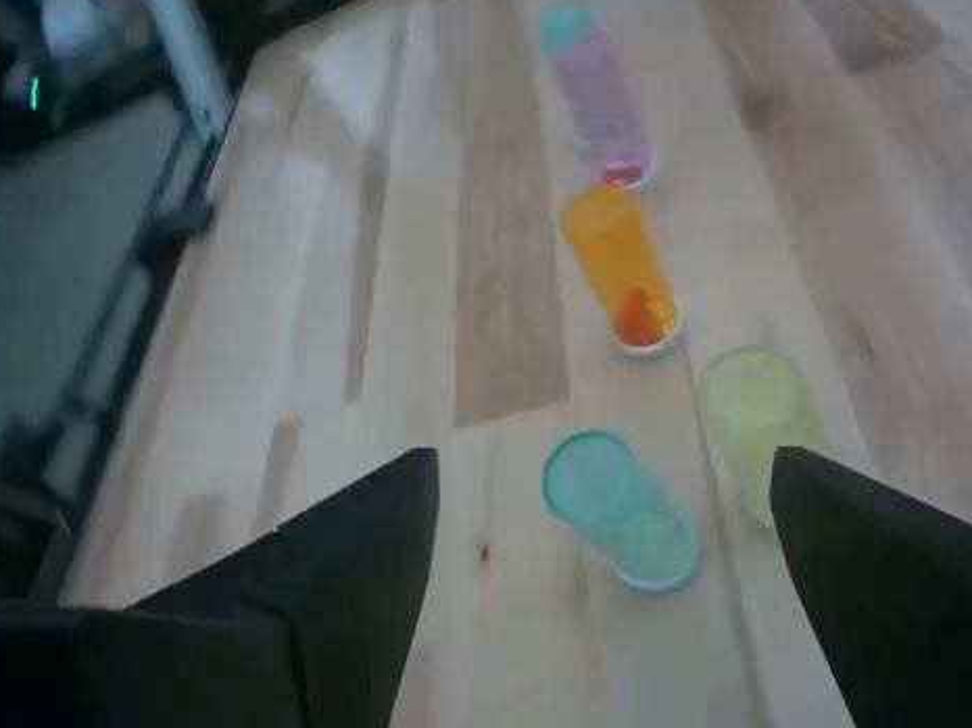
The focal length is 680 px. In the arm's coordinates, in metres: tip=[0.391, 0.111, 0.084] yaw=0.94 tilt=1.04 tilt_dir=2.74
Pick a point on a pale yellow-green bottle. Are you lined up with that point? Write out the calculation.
Pale yellow-green bottle: at (760, 416)
Where the gripper would land if it went straight down: (716, 625)
Gap right in the image ≈ 0.023 m
Gap up in the image ≈ 0.026 m
Image right, in the arm's axes = (cos(yaw), sin(yaw)) = (cos(0.94), sin(0.94)) = (0.590, 0.808)
Image up, in the arm's axes = (-sin(yaw), cos(yaw)) = (-0.808, 0.590)
Move = gap right × image right + gap up × image up = 0.023 × (0.590, 0.808) + 0.026 × (-0.808, 0.590) = (-0.007, 0.034) m
New position = tip + move = (0.391, 0.111) + (-0.007, 0.034) = (0.384, 0.145) m
Distance to move = √((-0.007)² + 0.034²) = 0.035 m
Lined up (within 0.02 m)? 0.035 ≥ 0.02, so no
